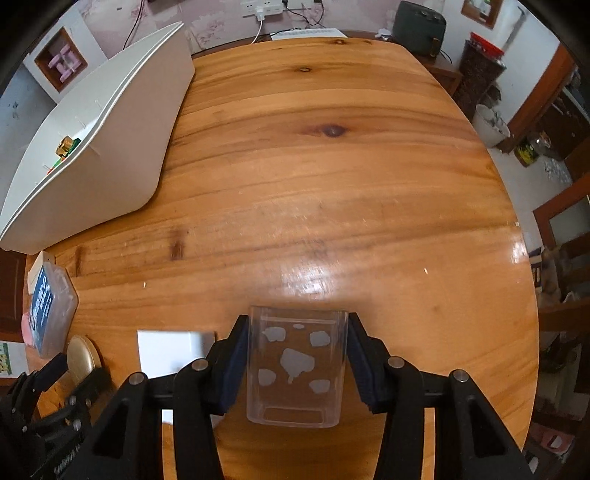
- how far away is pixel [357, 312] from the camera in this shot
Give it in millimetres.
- Around 121 mm.
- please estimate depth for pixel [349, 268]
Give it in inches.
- Around 5 in.
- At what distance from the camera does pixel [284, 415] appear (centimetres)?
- Around 10 cm.
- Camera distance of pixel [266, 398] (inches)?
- Around 4 in.
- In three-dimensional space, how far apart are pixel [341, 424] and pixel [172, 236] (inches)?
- Around 6 in.
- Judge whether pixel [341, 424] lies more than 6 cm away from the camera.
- Yes.
